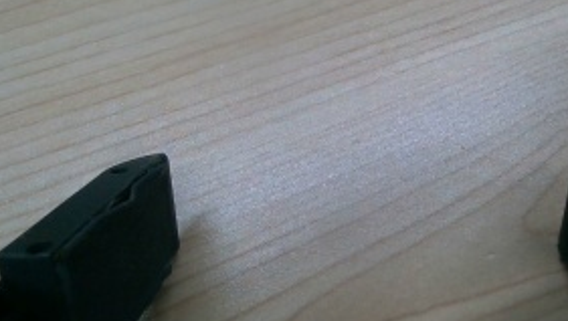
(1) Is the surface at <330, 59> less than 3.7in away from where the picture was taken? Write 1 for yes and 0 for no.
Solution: 0
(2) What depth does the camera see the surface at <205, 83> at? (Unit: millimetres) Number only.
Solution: 123
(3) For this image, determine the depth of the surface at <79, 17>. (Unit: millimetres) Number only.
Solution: 138
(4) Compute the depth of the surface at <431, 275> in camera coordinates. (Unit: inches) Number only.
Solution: 3.8
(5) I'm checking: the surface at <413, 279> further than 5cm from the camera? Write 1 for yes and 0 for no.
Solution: 1
